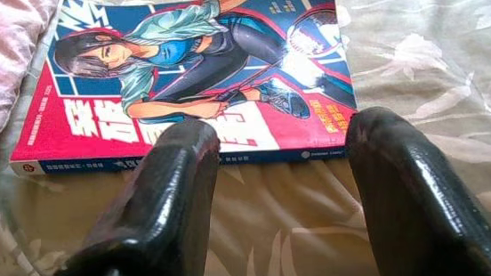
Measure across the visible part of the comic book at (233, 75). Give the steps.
Physical size: about 20.7 cm
Opposite edges: (36, 87), (347, 69)
Apparent size = sqrt((347 - 36)^2 + (87 - 69)^2) = 312 px
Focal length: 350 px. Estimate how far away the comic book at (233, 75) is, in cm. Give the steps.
Depth = focal length * physical size / apparent size = 350 * 20.7 / 312 = 23.2 cm
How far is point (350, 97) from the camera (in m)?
0.228
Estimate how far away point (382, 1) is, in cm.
30.4
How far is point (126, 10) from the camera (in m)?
0.278
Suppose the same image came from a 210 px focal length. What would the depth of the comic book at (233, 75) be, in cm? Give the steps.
Depth = focal length * physical size / apparent size = 210 * 20.7 / 312 = 13.9 cm
